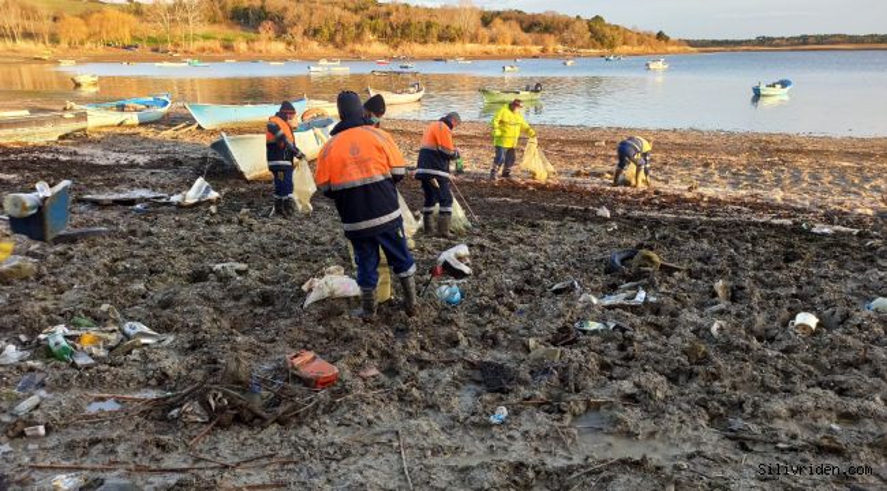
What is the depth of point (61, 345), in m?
4.438
